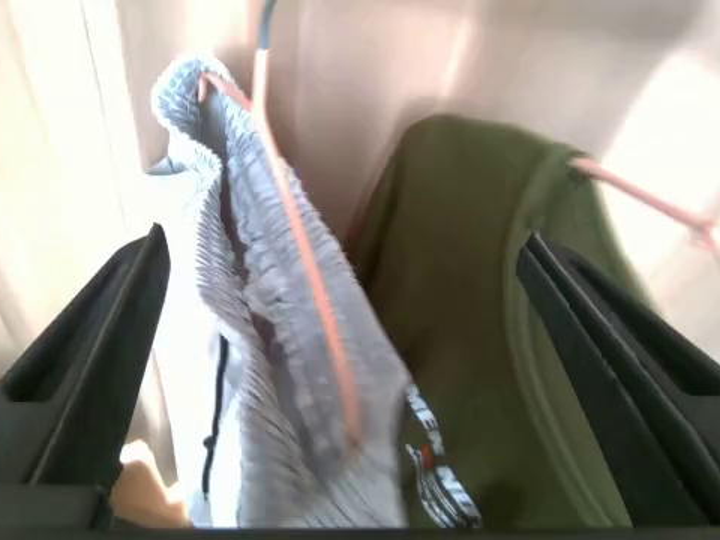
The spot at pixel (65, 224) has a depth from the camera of 52.6 centimetres.
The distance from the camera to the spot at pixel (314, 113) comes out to 39.5 centimetres.
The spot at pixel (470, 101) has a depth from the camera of 39.5 centimetres.
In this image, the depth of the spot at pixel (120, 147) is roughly 44.2 centimetres.
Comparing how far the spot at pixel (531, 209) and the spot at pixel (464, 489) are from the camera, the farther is the spot at pixel (464, 489).
